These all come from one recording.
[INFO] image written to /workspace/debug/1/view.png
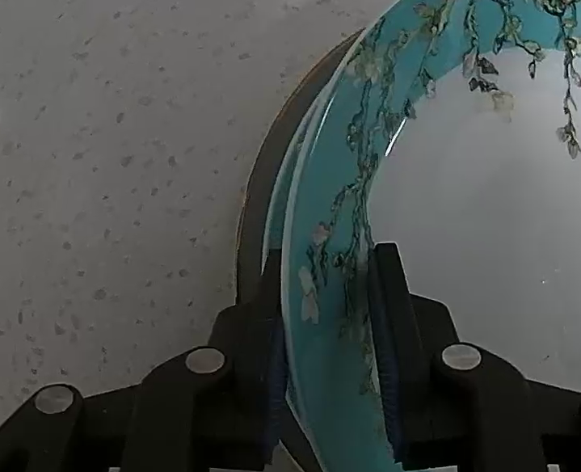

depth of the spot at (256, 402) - 3.0 in.
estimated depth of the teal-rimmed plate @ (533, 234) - 6.8 in.
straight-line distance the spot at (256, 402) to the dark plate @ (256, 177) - 5.3 in.
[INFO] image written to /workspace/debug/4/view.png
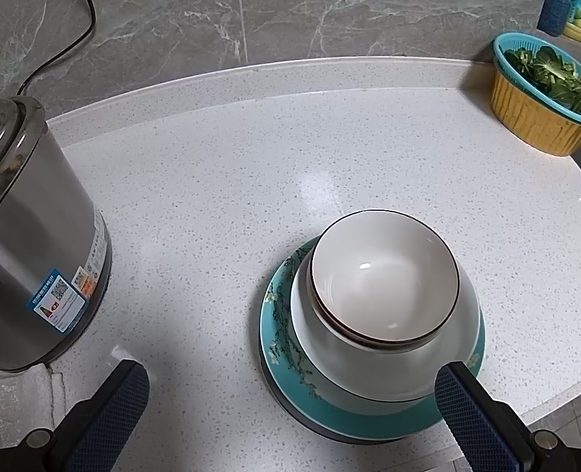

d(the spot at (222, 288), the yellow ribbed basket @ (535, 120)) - 22.1 in.
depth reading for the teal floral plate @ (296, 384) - 10.7 in.
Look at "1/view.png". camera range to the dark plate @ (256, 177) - 7.9 in.
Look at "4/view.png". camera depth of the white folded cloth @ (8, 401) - 10.7 in.
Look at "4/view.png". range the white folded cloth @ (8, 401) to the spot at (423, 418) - 17.5 in.
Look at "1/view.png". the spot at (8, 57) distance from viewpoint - 7.4 in.
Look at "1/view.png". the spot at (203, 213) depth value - 7.8 in.
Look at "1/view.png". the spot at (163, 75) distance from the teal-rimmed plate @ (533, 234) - 6.5 in.
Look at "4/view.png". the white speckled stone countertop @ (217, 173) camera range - 18.3 in.
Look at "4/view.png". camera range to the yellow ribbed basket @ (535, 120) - 18.5 in.
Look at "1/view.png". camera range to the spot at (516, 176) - 6.8 in.
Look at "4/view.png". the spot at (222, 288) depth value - 14.3 in.
